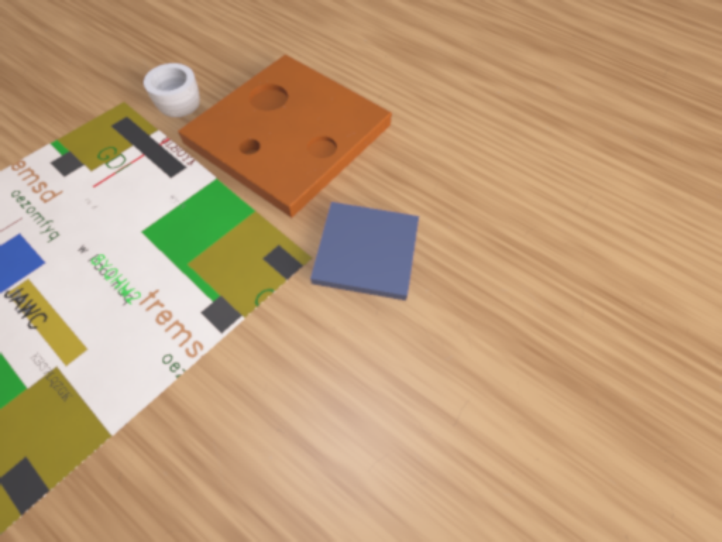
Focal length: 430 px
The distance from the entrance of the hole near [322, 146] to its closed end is 0.4 centimetres.
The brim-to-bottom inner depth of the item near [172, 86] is 1.9 centimetres.
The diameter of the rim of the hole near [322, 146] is 2.1 centimetres.
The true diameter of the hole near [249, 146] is 1.5 centimetres.
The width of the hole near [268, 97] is 3.0 centimetres.
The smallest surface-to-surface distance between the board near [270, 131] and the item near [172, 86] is 1.8 centimetres.
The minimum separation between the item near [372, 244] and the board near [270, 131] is 1.6 centimetres.
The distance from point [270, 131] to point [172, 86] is 9.9 centimetres.
